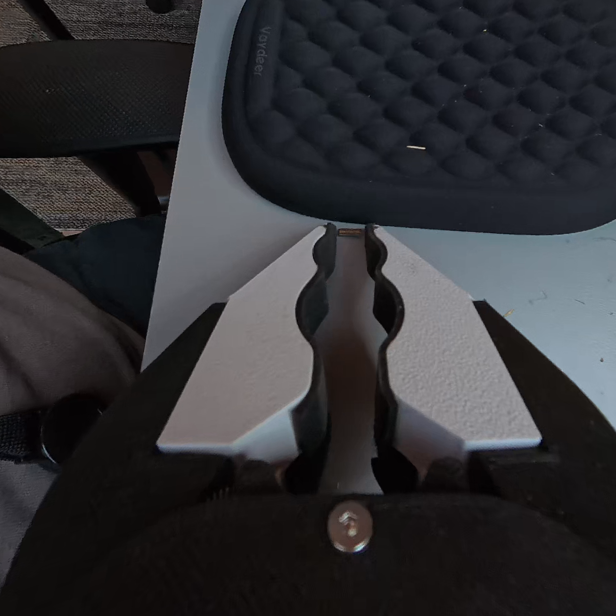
| lens-to-point (109,228) distance (cm) | 33.8 |
| lens-to-point (603,408) distance (cm) | 13.4 |
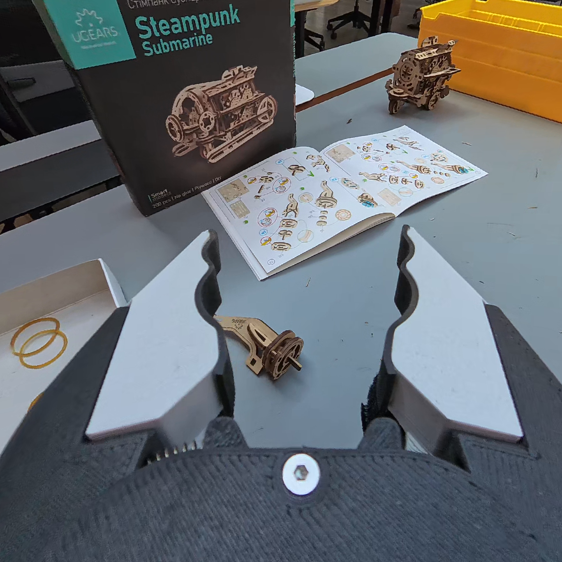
| lens-to-point (478,329) distance (cm) | 7.7 |
| lens-to-point (328,188) distance (cm) | 30.8 |
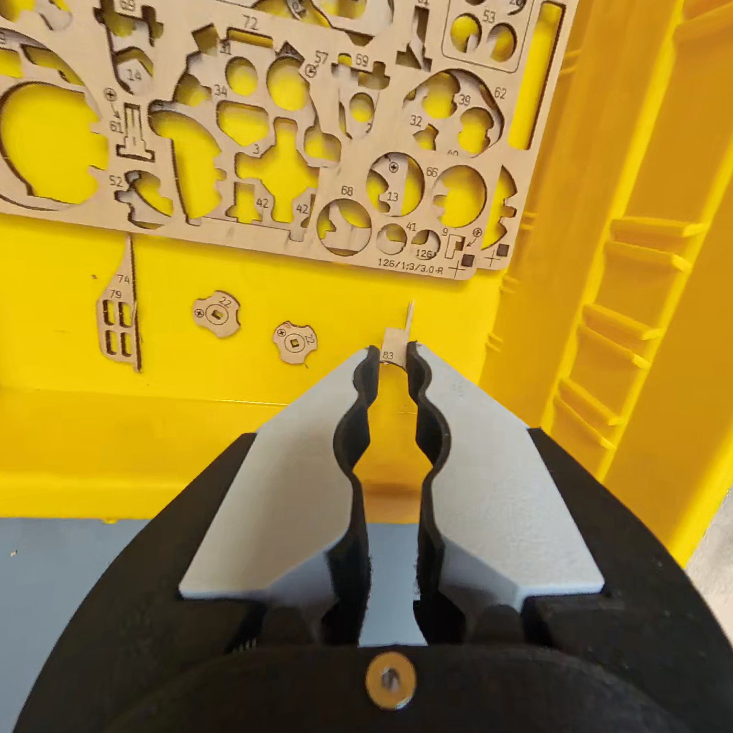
| lens-to-point (290,677) distance (cm) | 4.9 |
| lens-to-point (213,151) distance (cm) | 14.1 |
